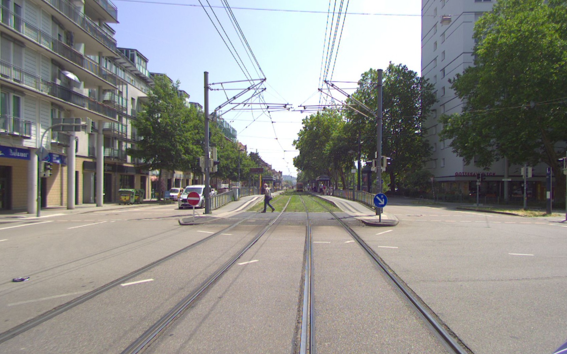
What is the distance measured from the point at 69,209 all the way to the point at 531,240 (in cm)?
2534

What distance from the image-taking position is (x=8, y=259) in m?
7.58

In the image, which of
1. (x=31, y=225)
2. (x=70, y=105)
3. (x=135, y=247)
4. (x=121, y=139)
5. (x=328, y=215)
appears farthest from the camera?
(x=121, y=139)

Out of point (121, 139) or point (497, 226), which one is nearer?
point (497, 226)

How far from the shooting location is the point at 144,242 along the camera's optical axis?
968cm

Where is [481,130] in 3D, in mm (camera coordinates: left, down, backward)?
(-19495, -4418, -35430)

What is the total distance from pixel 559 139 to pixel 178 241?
48.9m

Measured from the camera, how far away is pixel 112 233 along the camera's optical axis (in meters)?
11.6

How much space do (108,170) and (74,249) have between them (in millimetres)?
31457

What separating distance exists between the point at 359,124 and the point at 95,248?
56388mm

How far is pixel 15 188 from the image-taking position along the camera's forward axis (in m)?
24.4

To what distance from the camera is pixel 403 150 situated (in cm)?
5846

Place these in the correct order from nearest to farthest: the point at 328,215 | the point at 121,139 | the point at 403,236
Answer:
1. the point at 403,236
2. the point at 328,215
3. the point at 121,139

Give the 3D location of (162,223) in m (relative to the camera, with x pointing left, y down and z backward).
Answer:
(5.23, 1.91, -15.00)

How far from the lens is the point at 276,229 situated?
1240 cm

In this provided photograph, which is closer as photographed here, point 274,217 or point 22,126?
point 274,217

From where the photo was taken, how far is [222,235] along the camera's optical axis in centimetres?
1088

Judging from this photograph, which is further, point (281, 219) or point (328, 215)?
point (328, 215)

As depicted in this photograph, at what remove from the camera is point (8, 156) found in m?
19.6

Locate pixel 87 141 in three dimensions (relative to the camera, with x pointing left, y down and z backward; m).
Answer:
(19.10, -3.35, -34.02)

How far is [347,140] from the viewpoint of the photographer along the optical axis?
62578mm

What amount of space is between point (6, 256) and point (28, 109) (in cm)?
1675

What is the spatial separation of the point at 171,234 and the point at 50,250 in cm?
349
